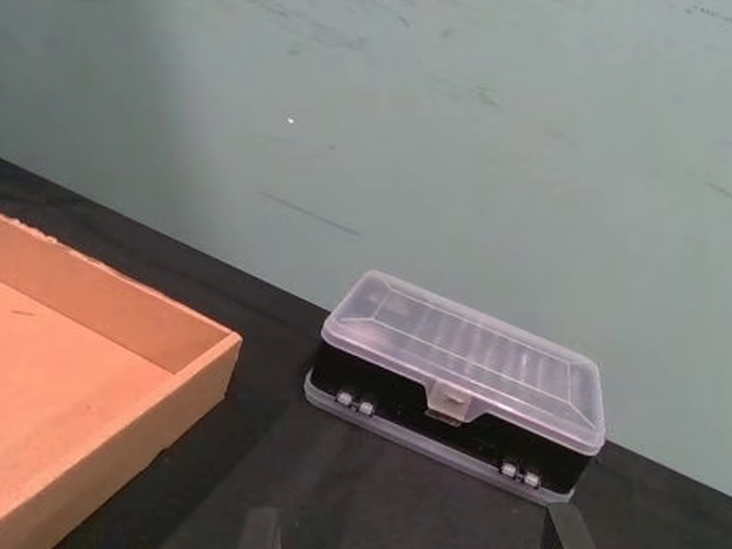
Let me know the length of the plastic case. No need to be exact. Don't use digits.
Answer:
fifteen centimetres
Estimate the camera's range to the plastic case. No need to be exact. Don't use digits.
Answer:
thirty-three centimetres
